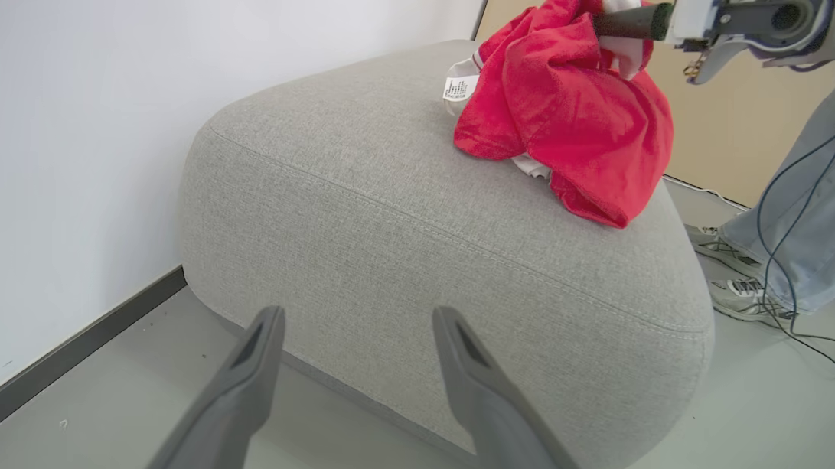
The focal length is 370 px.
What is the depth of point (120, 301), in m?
0.522
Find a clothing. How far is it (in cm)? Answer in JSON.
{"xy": [565, 115], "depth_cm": 28.2}
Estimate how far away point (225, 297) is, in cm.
42.7
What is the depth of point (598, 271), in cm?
28.1
